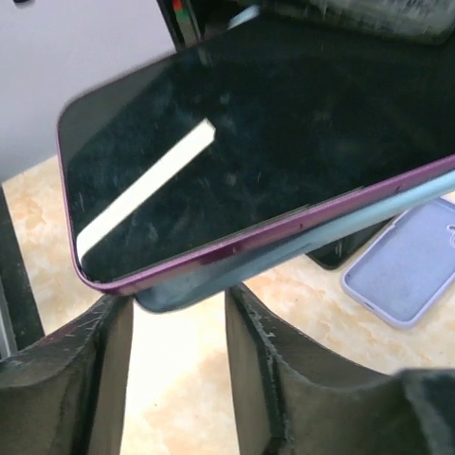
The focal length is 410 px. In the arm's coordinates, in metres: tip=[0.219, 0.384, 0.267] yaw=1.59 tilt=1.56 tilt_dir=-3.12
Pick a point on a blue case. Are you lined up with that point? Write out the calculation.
Blue case: at (197, 289)
Going straight down, the gripper lands at: (180, 286)
Error right in the picture ≈ 0.012 m
Error up in the picture ≈ -0.022 m
Picture right, in the arm's axes = (cos(yaw), sin(yaw)) = (cos(1.59), sin(1.59)) = (-0.019, 1.000)
Picture up, in the arm's axes = (-sin(yaw), cos(yaw)) = (-1.000, -0.019)
Move = error right × picture right + error up × picture up = 0.012 × (-0.019, 1.000) + (-0.022) × (-1.000, -0.019) = (0.022, 0.012) m
Goal = tip + move = (0.219, 0.384) + (0.022, 0.012) = (0.241, 0.396) m
Length of the move = √(0.022² + 0.012²) = 0.025 m
Lined up (within 0.02 m)? 0.025 ≥ 0.02, so no
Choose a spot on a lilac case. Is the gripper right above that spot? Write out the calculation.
Lilac case: at (420, 260)
Going straight down, the gripper lands at: (180, 286)
Error right in the picture ≈ 0.187 m
Error up in the picture ≈ 0.150 m
Picture right, in the arm's axes = (cos(yaw), sin(yaw)) = (cos(1.59), sin(1.59)) = (-0.019, 1.000)
Picture up, in the arm's axes = (-sin(yaw), cos(yaw)) = (-1.000, -0.019)
Move = error right × picture right + error up × picture up = 0.187 × (-0.019, 1.000) + 0.150 × (-1.000, -0.019) = (-0.154, 0.184) m
Goal = tip + move = (0.219, 0.384) + (-0.154, 0.184) = (0.065, 0.568) m
Length of the move = √((-0.154)² + 0.184²) = 0.240 m
Lined up (within 0.02 m)? 0.240 ≥ 0.02, so no
